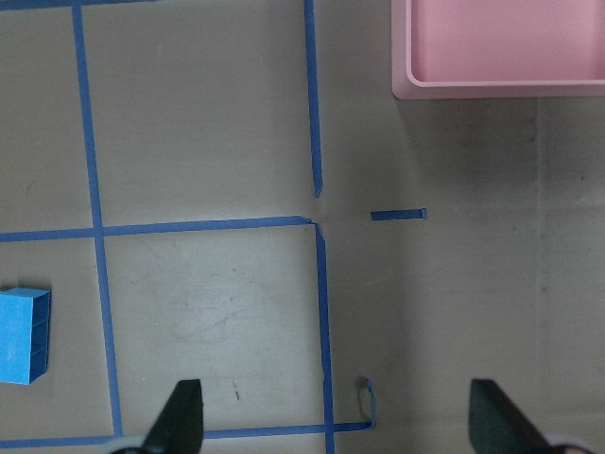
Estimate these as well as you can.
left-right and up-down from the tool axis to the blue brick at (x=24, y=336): 30.6 centimeters left, then 8.7 centimeters down
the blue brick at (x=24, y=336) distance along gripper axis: 28.3 centimeters
